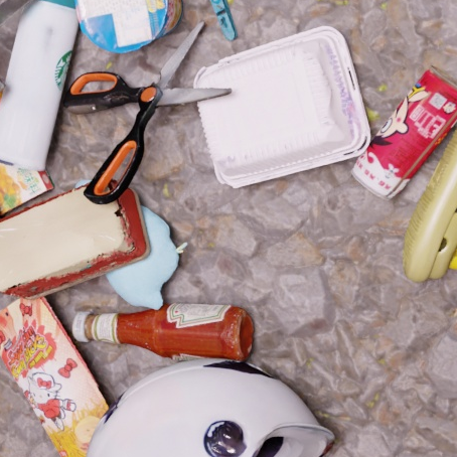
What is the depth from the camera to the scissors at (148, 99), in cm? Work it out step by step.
Opposite edges: (203, 23), (92, 202)
Real size across the view ~ 22.3 cm
Size in pixels = sqrt((203 - 92)**2 + (202 - 23)**2) = 211 px
Focal length ~ 920 px
Distance from the camera = focal length * real size / size in pixels = 920 * 22.3 / 211 = 97.2 cm
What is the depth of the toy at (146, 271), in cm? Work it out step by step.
Opposite edges: (165, 221), (128, 303)
Real size across the view ~ 10.1 cm
Size in pixels = sqrt((165 - 128)**2 + (303 - 221)**2) = 90 px
Distance from the camera = focal length * real size / size in pixels = 920 * 10.1 / 90 = 103.2 cm
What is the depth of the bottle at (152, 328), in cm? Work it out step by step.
Opposite edges: (72, 329), (253, 332)
Real size across the view ~ 20.2 cm
Size in pixels = sqrt((253 - 72)**2 + (332 - 329)**2) = 181 px
Distance from the camera = focal length * real size / size in pixels = 920 * 20.2 / 181 = 102.7 cm
